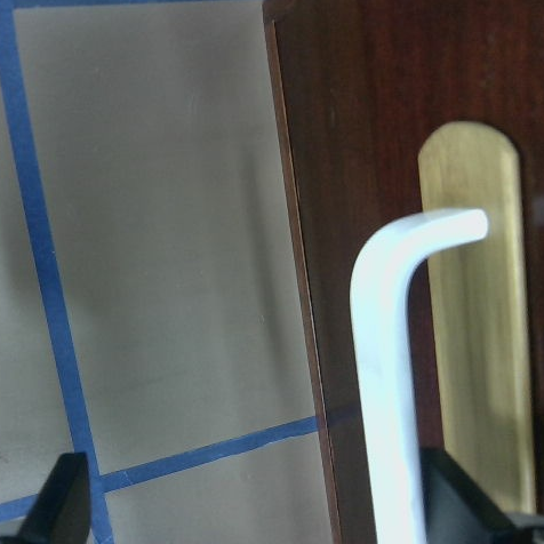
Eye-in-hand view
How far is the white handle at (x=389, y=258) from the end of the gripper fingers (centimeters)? 7.4 centimeters
